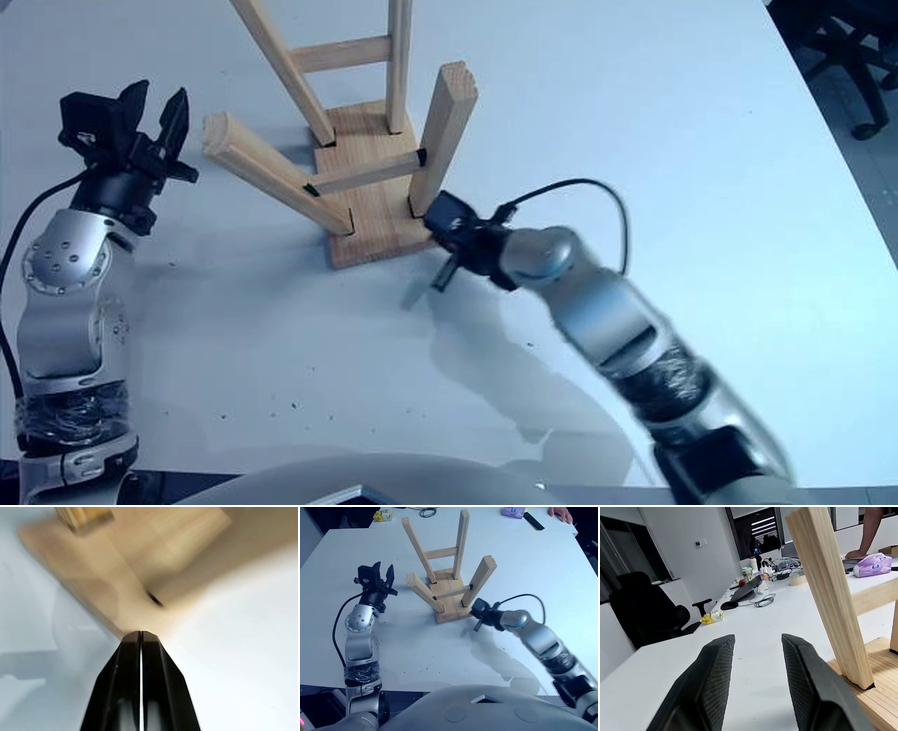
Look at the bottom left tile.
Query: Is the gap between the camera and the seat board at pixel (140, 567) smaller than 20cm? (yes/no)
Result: Yes.
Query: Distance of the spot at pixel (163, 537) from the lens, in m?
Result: 0.147m.
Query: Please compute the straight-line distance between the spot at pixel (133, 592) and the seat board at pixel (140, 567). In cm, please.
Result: 2.7cm.
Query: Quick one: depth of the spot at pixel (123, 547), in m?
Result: 0.134m.
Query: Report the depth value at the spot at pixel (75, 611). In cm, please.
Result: 11.6cm.
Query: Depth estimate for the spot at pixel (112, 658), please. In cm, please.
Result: 7.0cm.
